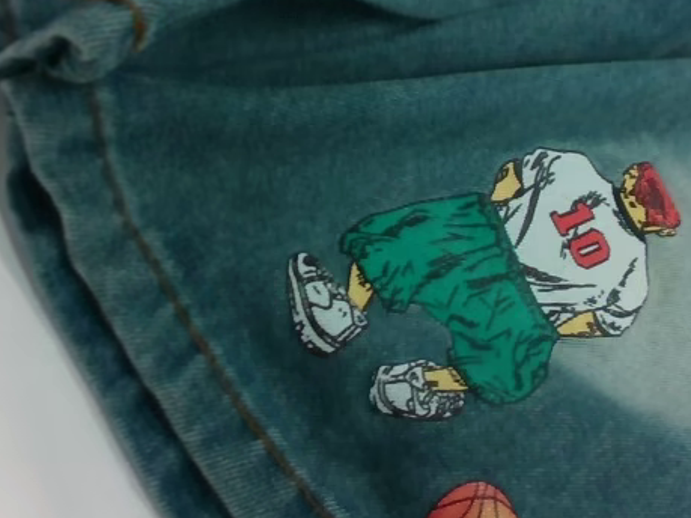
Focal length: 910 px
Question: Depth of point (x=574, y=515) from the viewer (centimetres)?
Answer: 23.2 cm

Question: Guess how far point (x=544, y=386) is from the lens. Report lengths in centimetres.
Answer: 24.5 cm

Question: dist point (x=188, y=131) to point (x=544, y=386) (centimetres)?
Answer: 11.5 cm

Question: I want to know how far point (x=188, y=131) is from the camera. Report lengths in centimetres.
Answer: 20.1 cm

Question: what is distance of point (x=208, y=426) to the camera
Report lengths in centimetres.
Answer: 19.0 cm

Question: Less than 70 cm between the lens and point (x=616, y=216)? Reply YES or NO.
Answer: YES

